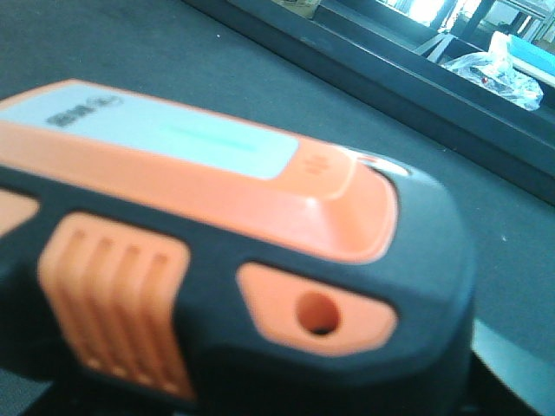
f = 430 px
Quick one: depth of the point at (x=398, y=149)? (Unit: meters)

0.650 m.

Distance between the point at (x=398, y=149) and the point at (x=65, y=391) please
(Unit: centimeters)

62.5 cm.

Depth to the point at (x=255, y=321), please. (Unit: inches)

2.1 in.

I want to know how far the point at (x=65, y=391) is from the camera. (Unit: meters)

0.075 m.

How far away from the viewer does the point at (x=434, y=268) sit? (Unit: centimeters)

6.1 cm.

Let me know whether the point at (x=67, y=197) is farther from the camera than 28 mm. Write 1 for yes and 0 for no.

1

